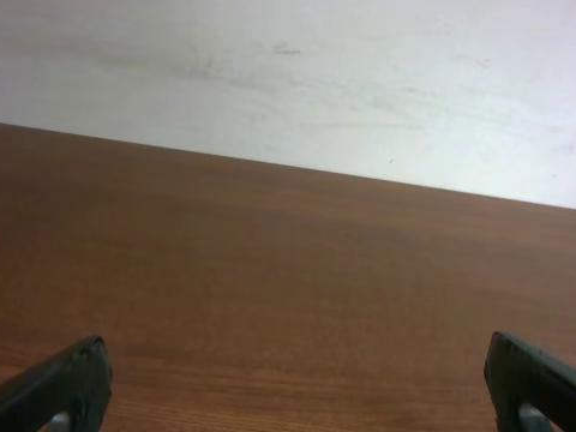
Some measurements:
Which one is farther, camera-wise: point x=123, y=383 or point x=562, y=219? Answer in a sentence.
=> Of the two, point x=123, y=383 and point x=562, y=219, the farther is point x=562, y=219.
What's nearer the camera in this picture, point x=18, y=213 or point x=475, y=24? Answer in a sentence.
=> Between point x=475, y=24 and point x=18, y=213, the nearer to the camera turns out to be point x=18, y=213.
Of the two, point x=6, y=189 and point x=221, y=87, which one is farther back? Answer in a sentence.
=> Between point x=6, y=189 and point x=221, y=87, the greater distance from the camera belongs to point x=221, y=87.
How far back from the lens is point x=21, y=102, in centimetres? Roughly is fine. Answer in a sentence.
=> The distance from the camera to point x=21, y=102 comes out to 60 cm.
